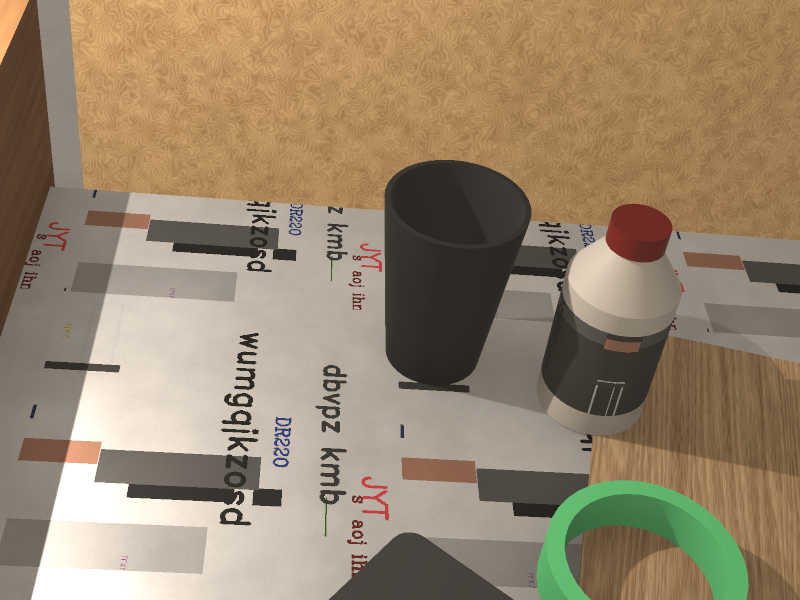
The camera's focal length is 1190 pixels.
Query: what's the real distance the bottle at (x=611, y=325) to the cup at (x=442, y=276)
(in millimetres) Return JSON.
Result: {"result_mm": 86}
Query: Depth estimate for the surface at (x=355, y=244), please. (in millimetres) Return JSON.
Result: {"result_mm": 735}
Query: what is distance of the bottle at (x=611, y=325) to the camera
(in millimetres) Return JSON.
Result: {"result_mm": 581}
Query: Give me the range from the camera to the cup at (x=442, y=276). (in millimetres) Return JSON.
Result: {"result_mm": 587}
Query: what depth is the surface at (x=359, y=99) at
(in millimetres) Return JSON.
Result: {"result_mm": 927}
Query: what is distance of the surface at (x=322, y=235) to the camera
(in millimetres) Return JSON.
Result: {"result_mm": 738}
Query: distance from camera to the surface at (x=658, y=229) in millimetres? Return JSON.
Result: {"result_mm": 572}
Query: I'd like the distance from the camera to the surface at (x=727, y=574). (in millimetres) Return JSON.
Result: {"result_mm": 543}
